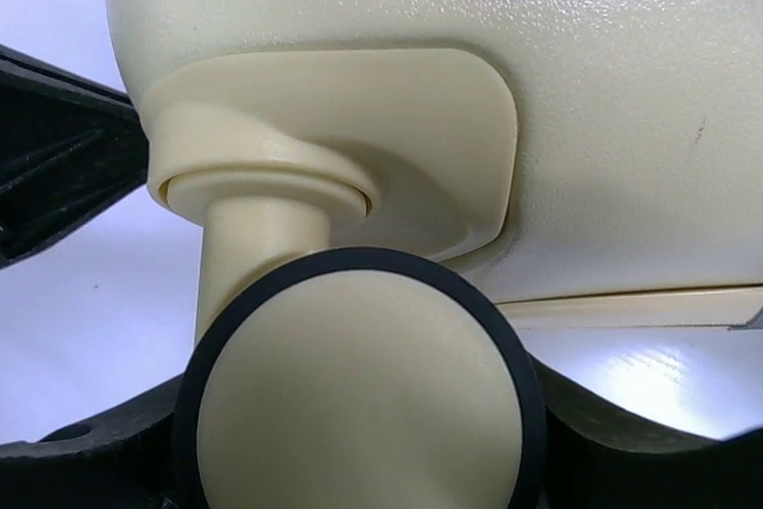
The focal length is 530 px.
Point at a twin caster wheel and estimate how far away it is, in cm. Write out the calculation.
Pixel: (360, 412)
Edges: (176, 413), (543, 413)
Apparent size = 543 - 176 = 367 px
Real size ≈ 5.5 cm
Distance from the camera = focal length * real size / apparent size = 530 * 5.5 / 367 = 7.9 cm
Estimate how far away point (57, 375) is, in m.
0.301
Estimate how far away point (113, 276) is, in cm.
31.0
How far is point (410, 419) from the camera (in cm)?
7.7
